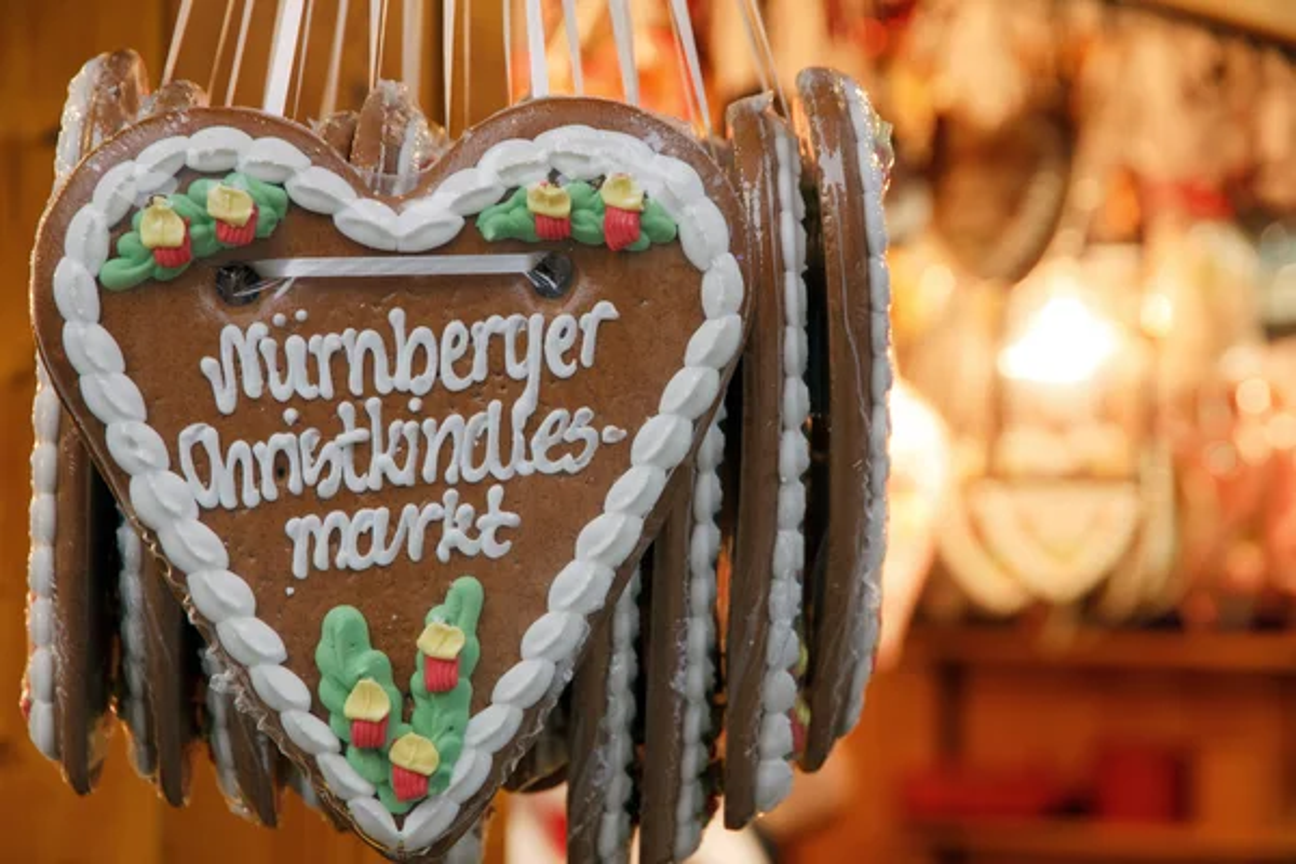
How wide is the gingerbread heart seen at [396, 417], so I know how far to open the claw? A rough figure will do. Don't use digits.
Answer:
Sixteen centimetres
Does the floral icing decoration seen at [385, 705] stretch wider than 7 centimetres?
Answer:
No
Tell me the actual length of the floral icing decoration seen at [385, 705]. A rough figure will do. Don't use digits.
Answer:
Five centimetres
